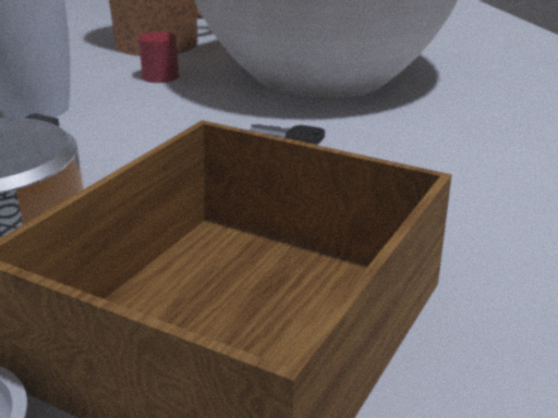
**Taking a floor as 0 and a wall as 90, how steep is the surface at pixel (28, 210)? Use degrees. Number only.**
90

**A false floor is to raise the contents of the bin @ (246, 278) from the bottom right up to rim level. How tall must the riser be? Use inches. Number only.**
1.9

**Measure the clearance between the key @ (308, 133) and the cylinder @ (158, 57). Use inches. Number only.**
4.3

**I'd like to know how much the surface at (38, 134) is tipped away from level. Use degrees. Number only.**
0

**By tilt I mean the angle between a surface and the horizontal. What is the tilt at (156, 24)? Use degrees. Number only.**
88

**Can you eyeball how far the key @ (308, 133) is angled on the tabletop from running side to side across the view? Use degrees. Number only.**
23

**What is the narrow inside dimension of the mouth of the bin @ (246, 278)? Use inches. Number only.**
4.4

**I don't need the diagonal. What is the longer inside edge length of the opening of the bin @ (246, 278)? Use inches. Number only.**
4.9

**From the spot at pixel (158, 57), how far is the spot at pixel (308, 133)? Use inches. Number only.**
5.9

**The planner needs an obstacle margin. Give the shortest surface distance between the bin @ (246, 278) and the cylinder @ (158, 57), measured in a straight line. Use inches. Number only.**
8.2

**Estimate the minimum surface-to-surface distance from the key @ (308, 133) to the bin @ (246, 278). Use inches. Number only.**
4.0

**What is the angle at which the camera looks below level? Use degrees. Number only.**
29

